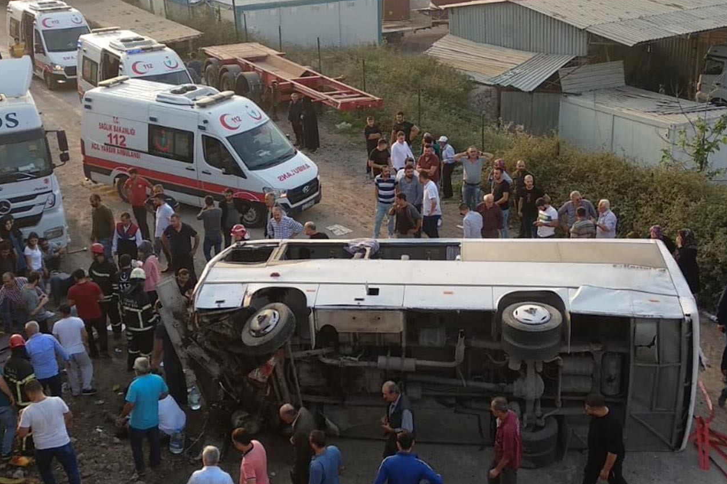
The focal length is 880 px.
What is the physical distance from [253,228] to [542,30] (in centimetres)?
1443

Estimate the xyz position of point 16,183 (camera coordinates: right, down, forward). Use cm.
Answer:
(-552, -93, 1393)

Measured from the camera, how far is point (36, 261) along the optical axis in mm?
12583

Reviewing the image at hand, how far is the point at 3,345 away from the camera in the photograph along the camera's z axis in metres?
10.8

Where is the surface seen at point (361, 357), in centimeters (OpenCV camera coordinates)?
(-2, 120, 923)

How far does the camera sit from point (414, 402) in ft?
30.6

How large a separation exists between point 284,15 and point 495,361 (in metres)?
23.3

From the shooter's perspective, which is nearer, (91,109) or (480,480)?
(480,480)

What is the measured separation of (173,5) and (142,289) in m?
24.1

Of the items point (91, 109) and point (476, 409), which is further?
point (91, 109)

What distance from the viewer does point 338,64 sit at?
27304mm

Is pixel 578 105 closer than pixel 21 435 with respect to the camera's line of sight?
No

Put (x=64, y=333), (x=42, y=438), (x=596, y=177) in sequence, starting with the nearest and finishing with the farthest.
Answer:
(x=42, y=438) < (x=64, y=333) < (x=596, y=177)

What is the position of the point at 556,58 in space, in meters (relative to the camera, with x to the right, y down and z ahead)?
(5.63, -5.36, 25.77)

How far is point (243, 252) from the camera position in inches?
427

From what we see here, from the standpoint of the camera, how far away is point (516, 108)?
86.2 ft

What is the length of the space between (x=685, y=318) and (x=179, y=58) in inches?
565

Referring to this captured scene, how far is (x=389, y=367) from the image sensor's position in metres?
9.09

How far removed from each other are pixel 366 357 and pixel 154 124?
26.8ft

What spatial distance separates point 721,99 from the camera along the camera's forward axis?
27.7 m

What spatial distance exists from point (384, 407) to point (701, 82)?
22630 millimetres

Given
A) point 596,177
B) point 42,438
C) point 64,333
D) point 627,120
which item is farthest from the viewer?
point 627,120

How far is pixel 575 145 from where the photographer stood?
80.1ft
